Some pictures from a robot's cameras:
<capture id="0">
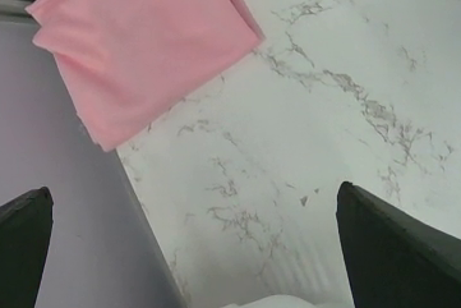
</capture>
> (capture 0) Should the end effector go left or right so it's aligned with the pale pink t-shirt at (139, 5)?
left
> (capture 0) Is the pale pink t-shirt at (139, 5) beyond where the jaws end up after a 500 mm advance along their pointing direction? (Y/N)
N.
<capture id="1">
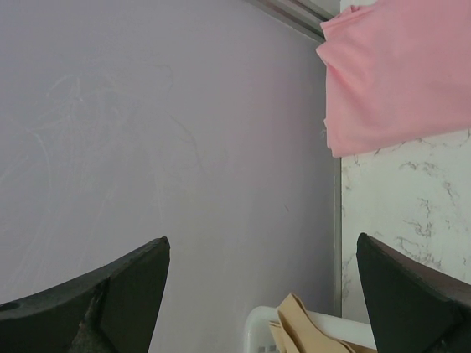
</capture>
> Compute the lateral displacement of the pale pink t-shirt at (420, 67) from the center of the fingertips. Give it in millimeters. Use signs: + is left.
-158
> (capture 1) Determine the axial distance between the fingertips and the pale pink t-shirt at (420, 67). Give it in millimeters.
232
